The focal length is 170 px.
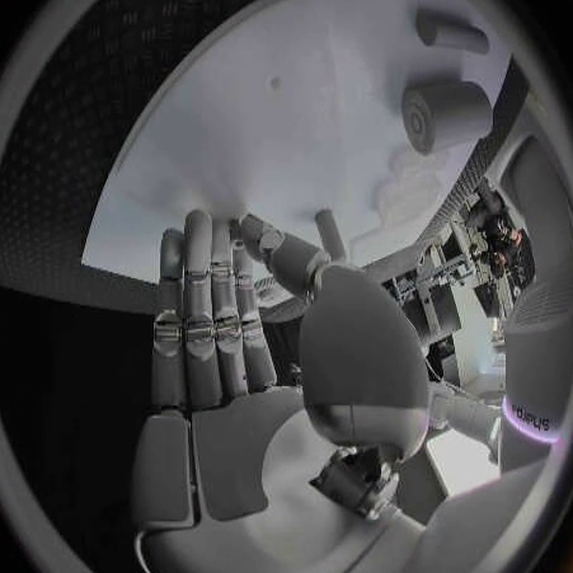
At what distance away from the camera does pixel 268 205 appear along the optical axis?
0.128m

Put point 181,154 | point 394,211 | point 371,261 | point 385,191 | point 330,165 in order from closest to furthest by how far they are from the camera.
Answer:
point 181,154 < point 330,165 < point 385,191 < point 394,211 < point 371,261

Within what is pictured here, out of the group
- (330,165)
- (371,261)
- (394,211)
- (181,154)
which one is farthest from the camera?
(371,261)

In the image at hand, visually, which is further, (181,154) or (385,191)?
(385,191)

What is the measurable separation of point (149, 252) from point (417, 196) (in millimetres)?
296

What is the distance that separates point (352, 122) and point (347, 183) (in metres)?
0.050

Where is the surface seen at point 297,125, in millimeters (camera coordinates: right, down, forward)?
(7, -72, 79)

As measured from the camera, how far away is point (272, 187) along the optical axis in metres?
0.114

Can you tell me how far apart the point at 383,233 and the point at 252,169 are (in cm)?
21.5

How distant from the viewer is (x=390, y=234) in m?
0.242

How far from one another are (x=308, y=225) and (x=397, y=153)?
0.328 ft

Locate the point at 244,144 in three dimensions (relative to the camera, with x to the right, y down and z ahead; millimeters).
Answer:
(-22, -63, 80)

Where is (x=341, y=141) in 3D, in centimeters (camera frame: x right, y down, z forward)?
(3.6, -7.6, 9.4)

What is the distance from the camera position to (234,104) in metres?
0.061

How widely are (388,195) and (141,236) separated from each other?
23.4cm

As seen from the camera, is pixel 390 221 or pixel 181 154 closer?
pixel 181 154

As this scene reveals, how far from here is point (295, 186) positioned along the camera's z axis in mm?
119

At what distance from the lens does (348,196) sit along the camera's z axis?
5.69 inches

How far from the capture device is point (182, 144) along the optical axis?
0.218 ft

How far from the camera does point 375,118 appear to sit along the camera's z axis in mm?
81

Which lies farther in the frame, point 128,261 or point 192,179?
point 128,261

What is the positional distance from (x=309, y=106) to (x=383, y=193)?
0.119 m

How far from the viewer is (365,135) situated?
0.299 ft
